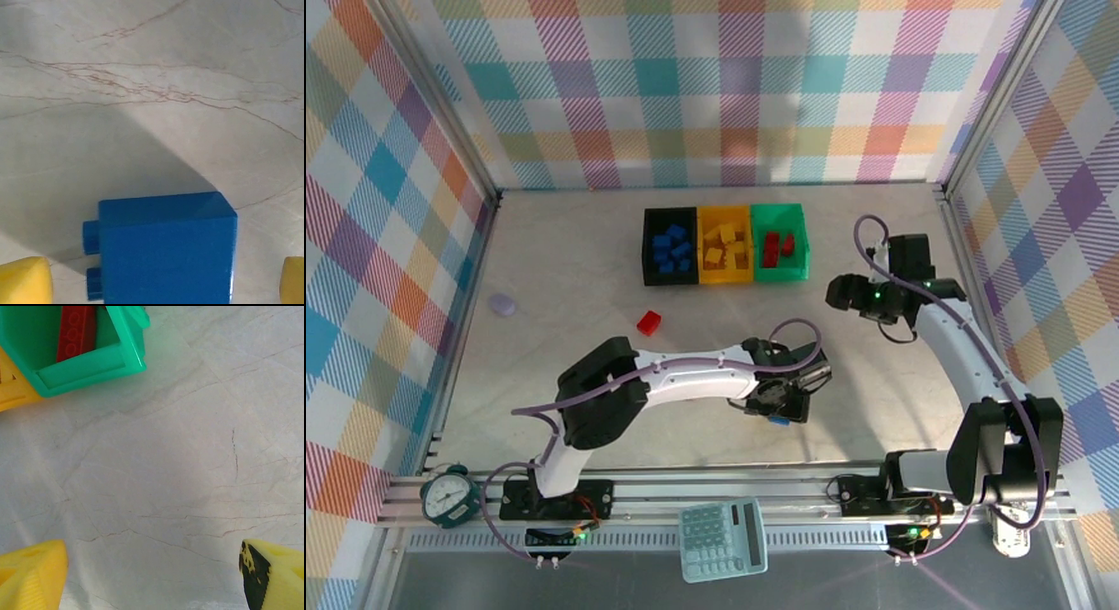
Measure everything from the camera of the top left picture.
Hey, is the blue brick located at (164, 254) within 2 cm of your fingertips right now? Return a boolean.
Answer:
True
